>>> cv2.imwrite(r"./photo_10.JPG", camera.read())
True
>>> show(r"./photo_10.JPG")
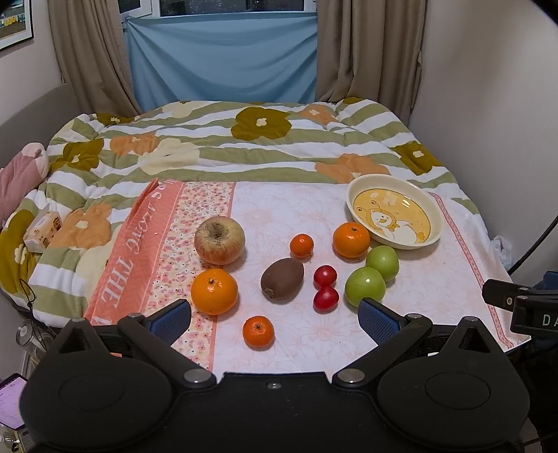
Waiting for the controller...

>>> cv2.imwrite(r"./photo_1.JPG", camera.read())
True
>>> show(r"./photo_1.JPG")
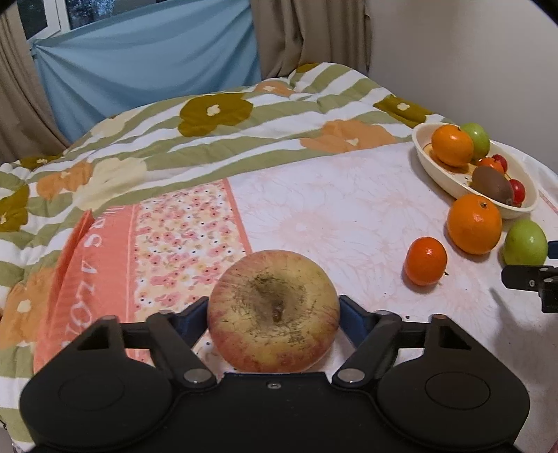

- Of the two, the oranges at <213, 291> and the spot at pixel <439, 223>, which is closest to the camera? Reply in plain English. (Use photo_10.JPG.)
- For the oranges at <213, 291> versus the spot at pixel <439, 223>, closer to the camera is the oranges at <213, 291>.
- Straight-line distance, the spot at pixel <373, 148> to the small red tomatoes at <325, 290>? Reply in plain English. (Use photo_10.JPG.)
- distance from the spot at pixel <373, 148> to the small red tomatoes at <325, 290> is roughly 81.7 centimeters
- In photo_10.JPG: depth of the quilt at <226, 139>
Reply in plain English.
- From the lens, the quilt at <226, 139> is about 100.0 centimeters away.
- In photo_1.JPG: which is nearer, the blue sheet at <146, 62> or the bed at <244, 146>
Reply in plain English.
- Of the two, the blue sheet at <146, 62> and the bed at <244, 146>, the one nearest the camera is the bed.
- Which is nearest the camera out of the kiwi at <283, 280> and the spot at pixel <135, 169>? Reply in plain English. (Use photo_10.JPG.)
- Checking the kiwi at <283, 280> against the spot at pixel <135, 169>, the one with less depth is the kiwi at <283, 280>.
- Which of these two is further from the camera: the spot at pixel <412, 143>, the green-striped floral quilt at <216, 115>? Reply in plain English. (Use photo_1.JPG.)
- Between the spot at pixel <412, 143> and the green-striped floral quilt at <216, 115>, the more distant from the lens is the green-striped floral quilt at <216, 115>.
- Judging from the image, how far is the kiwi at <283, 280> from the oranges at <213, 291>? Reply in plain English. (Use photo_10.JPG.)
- The kiwi at <283, 280> and the oranges at <213, 291> sit about 9.0 centimeters from each other.
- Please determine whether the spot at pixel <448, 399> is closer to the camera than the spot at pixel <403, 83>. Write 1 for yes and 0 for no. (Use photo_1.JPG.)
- 1
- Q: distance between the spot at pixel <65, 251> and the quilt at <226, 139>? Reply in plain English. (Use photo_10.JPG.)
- The spot at pixel <65, 251> and the quilt at <226, 139> are 74.4 centimeters apart.
